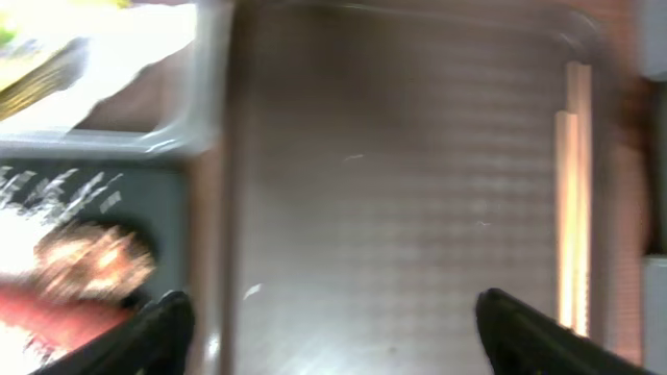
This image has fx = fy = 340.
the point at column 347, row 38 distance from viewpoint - 252 millimeters
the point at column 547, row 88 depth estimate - 273 millimeters
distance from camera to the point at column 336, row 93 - 250 millimeters
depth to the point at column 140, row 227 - 230 millimeters
